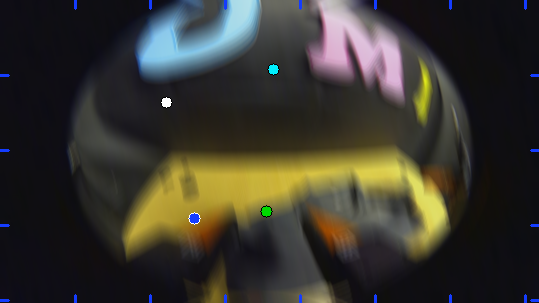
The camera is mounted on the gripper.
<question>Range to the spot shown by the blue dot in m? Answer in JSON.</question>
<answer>{"value_m": 0.232}</answer>
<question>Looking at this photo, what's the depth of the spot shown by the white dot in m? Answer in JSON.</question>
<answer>{"value_m": 0.225}</answer>
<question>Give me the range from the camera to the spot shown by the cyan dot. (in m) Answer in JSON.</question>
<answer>{"value_m": 0.213}</answer>
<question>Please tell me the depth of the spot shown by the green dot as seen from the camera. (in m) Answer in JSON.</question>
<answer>{"value_m": 0.265}</answer>
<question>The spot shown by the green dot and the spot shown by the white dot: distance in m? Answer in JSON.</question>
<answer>{"value_m": 0.364}</answer>
